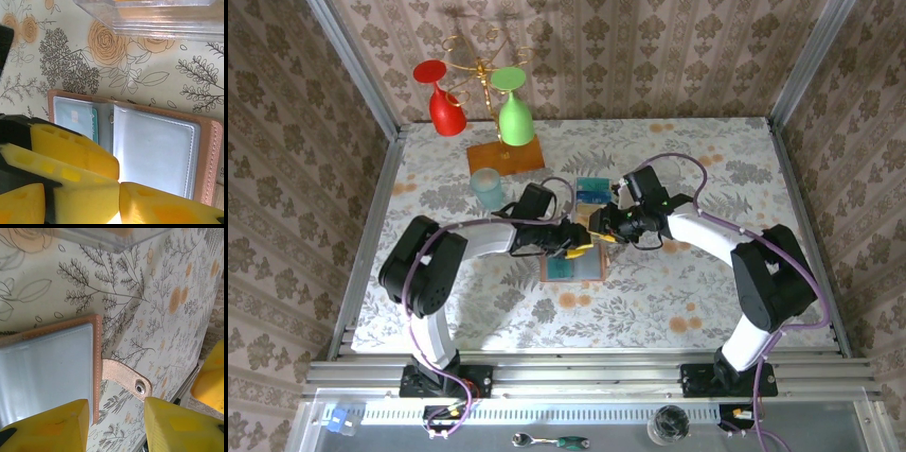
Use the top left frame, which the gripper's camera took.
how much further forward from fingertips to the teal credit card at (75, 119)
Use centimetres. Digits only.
11.4
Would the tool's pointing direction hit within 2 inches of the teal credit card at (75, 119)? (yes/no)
Yes
